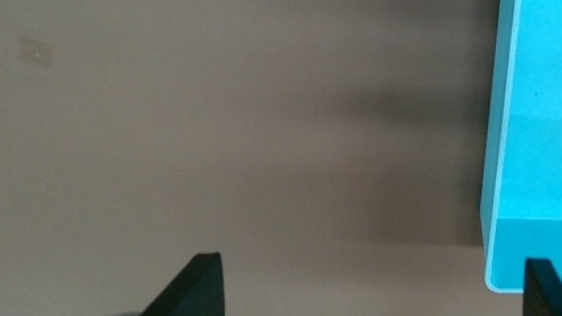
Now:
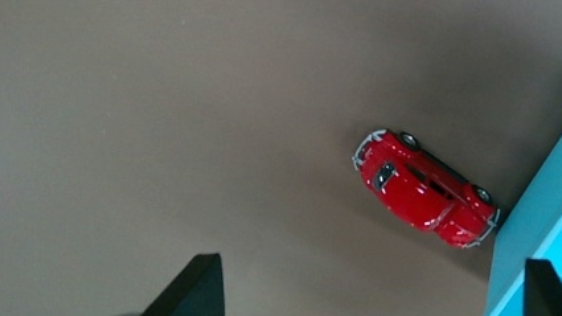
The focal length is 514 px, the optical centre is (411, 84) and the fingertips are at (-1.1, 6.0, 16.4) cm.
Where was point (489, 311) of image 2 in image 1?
[486, 261]
